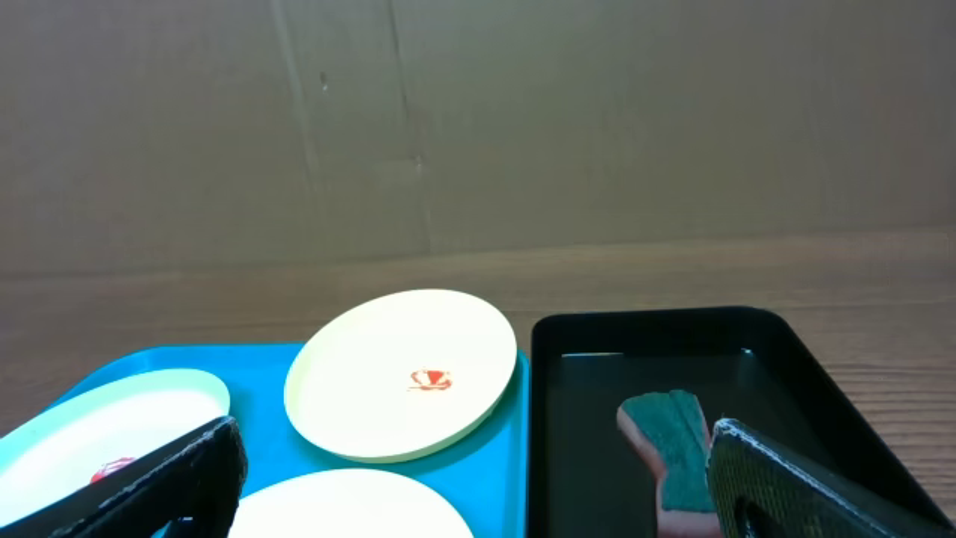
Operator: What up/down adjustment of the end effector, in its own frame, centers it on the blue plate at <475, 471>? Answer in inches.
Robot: 7.1 inches down.
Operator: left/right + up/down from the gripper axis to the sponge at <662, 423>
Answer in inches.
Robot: 4.5 inches right; 5.5 inches down.
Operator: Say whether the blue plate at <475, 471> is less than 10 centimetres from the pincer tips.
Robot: No.
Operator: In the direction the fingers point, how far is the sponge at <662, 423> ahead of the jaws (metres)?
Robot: About 0.160 metres.
